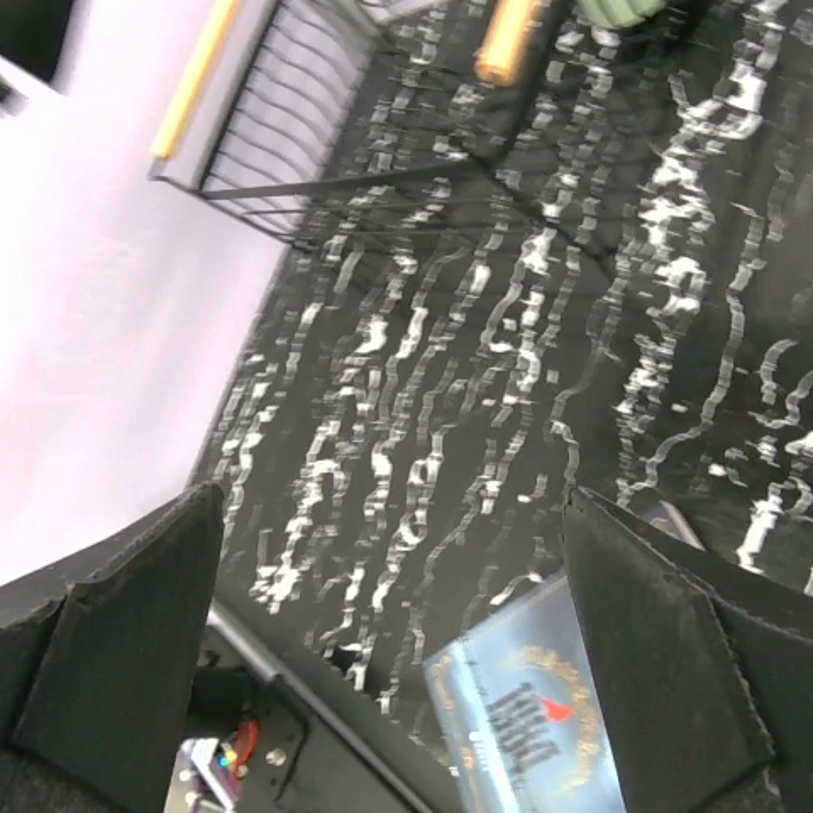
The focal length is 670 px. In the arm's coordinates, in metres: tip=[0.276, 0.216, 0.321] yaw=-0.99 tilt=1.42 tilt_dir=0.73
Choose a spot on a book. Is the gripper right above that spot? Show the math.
Book: at (514, 695)
Going straight down, the gripper lands at: (784, 648)
Gap right in the picture ≈ -0.160 m
Gap up in the picture ≈ -0.014 m
Picture right, in the arm's axes = (cos(yaw), sin(yaw)) = (cos(-0.99), sin(-0.99)) = (0.549, -0.836)
Picture up, in the arm's axes = (-sin(yaw), cos(yaw)) = (0.836, 0.549)
Move = gap right * picture right + gap up * picture up = -0.160 * (0.549, -0.836) + (-0.014) * (0.836, 0.549) = (-0.100, 0.126) m
New position = tip + move = (0.276, 0.216) + (-0.100, 0.126) = (0.176, 0.342) m
Distance to move = sqrt((-0.100)^2 + 0.126^2) = 0.161 m
Lined up (within 0.02 m)? 0.161 >= 0.02, so no
